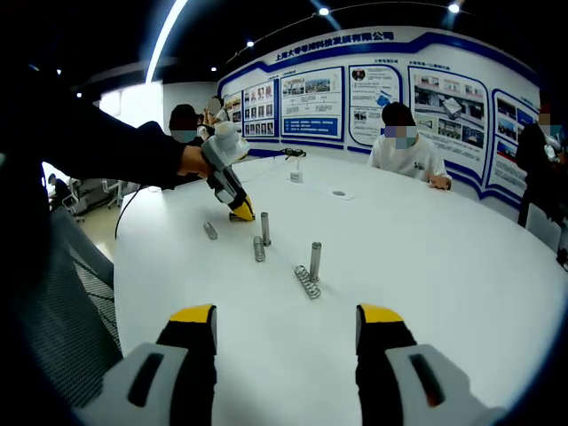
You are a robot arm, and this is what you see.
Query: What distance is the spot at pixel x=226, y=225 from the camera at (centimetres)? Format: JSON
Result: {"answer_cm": 37.4}
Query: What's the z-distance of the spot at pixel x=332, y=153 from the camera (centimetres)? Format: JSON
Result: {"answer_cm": 240.8}
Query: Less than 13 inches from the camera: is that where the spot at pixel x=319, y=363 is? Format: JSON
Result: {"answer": true}
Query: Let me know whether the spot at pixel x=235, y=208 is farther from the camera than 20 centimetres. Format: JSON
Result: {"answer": true}
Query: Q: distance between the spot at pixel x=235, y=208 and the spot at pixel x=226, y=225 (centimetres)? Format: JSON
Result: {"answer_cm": 4.8}
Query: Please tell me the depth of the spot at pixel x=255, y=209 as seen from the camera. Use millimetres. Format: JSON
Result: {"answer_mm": 449}
